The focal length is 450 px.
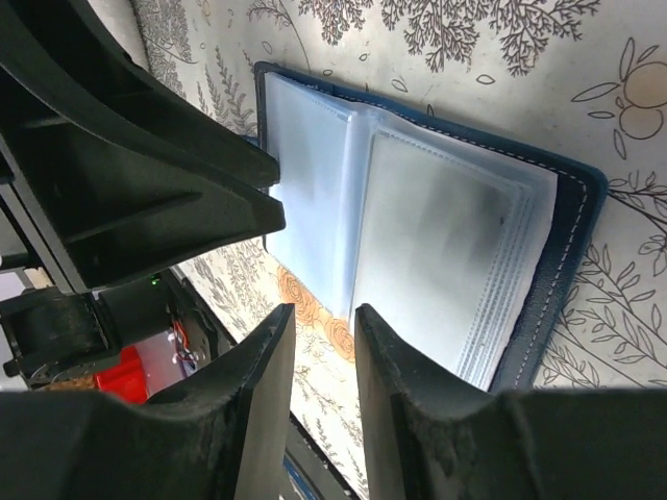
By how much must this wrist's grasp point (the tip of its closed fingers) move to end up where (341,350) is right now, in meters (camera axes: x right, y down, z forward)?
(0.007, 0.034, 0.091)

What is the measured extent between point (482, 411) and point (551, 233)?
96 mm

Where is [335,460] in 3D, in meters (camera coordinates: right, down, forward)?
(0.001, 0.139, 0.293)

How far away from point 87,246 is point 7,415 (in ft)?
0.486

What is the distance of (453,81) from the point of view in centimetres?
13.6

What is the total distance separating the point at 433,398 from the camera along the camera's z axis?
0.071 m

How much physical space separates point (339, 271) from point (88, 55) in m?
0.133

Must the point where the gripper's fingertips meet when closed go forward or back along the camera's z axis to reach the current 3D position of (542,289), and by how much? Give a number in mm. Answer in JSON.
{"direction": "back", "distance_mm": 21}

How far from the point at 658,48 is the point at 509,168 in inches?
1.59

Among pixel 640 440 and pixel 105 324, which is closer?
pixel 640 440

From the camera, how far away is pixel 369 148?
6.27 inches

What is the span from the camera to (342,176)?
0.170m

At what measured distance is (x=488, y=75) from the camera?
12.7 centimetres

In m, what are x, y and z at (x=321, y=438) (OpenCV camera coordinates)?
(-0.008, 0.126, 0.300)

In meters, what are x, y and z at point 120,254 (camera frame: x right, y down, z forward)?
(-0.082, 0.002, 0.172)

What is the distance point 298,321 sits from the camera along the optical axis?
0.269 meters

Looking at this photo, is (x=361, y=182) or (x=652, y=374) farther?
(x=361, y=182)

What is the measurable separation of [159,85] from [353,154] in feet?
0.309

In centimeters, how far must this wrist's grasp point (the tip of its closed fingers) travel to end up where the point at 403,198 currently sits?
4.6

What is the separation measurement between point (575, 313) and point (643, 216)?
34 mm

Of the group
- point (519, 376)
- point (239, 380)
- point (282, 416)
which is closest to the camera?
point (239, 380)

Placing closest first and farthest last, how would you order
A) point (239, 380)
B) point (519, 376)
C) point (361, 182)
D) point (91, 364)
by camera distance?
point (239, 380), point (519, 376), point (361, 182), point (91, 364)

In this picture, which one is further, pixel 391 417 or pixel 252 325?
pixel 252 325

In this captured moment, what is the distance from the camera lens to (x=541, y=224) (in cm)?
12.0

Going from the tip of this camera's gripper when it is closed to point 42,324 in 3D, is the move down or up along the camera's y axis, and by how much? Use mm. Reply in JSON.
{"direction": "down", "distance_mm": 43}

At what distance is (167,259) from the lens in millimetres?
174

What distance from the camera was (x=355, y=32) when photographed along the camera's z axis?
0.160 m
